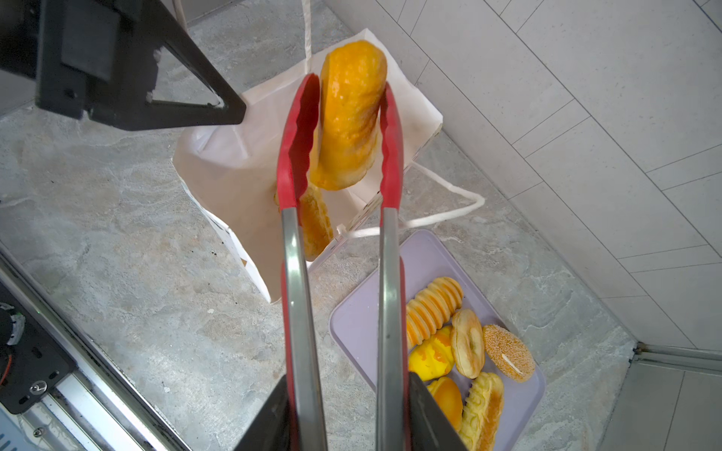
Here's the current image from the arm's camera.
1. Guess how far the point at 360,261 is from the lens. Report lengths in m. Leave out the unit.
0.465
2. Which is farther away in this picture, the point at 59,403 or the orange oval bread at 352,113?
point at 59,403
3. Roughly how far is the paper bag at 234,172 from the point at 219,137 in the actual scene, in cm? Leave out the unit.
3.3
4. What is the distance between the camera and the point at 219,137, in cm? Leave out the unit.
20.0
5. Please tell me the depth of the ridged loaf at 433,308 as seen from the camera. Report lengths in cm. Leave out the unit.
43.3
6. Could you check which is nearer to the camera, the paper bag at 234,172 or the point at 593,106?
paper bag at 234,172
